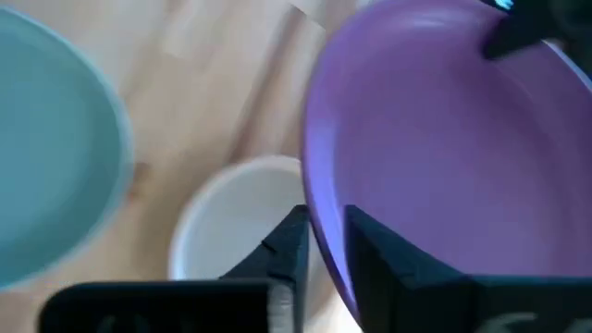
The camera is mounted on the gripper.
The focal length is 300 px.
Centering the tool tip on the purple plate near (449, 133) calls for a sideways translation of 6.7 centimetres right.
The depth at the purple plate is 15.7 centimetres.
